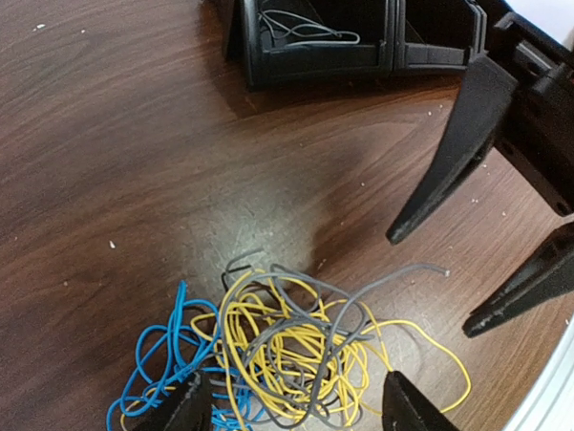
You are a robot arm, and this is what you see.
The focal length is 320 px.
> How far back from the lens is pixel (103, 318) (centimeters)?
15.8
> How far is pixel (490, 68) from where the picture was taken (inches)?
3.5
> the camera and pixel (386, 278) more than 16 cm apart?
Yes.
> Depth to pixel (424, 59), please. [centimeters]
24.2
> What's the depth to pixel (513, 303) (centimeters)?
9.0
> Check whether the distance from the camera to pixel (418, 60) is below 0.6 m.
Yes.
